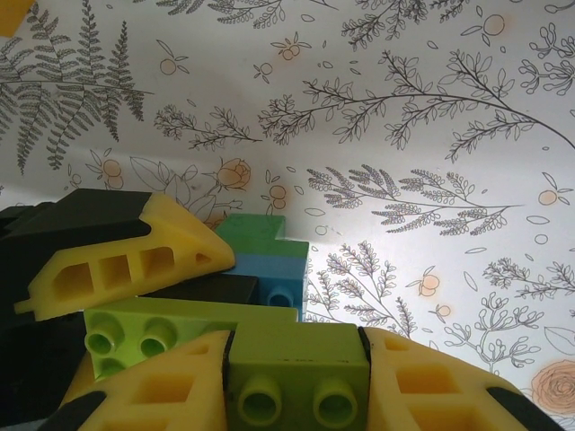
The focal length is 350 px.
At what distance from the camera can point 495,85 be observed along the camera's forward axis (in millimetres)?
168

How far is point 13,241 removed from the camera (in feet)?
0.290

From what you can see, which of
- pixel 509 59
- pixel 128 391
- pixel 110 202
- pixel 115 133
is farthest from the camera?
pixel 115 133

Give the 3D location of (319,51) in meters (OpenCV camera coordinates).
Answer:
(0.014, -0.081, 0.172)

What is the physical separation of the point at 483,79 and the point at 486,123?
0.069 ft

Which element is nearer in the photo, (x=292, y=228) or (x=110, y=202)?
(x=110, y=202)

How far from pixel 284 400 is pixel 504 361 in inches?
7.46

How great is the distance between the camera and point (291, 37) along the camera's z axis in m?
0.172

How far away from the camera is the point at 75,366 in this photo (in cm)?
12.6

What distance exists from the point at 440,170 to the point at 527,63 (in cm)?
6.2

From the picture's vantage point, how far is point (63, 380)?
0.396 ft

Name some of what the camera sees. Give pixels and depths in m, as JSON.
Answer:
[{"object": "blue brick", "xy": [269, 275], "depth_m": 0.128}, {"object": "lime plate", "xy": [154, 327], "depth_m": 0.100}, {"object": "dark green brick", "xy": [256, 235], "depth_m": 0.167}, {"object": "green two-stud brick", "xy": [296, 355], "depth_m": 0.079}]

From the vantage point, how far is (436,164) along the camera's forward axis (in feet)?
0.594

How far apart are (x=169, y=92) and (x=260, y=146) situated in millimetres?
56

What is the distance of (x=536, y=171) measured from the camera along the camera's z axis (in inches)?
6.94

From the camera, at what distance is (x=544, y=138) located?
6.75 inches

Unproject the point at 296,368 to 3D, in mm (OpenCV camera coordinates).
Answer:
(1, 33, 76)

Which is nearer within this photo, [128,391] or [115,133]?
[128,391]
